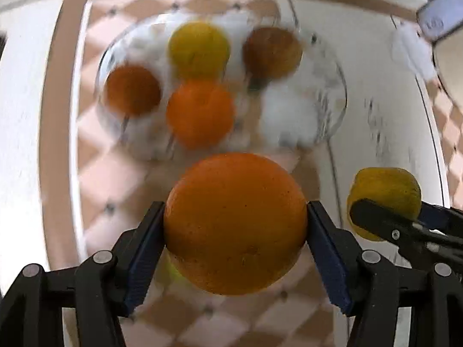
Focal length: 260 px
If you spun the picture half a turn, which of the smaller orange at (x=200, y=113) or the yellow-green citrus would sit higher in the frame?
the yellow-green citrus
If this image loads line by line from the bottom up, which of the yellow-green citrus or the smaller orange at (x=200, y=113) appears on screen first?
the yellow-green citrus
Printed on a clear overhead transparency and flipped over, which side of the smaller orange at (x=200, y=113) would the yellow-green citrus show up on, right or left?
left
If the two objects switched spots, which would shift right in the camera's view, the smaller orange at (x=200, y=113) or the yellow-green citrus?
the smaller orange
